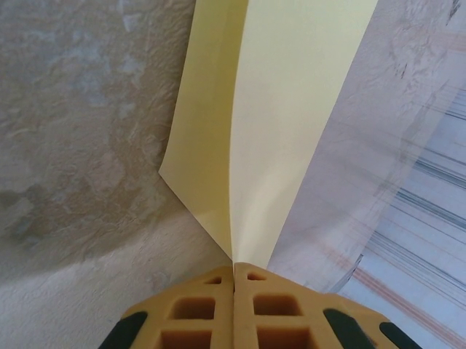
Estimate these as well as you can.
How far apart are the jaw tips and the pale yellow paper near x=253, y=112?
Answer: 0.054 metres
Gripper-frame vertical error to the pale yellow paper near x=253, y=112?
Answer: up: 0.050 metres
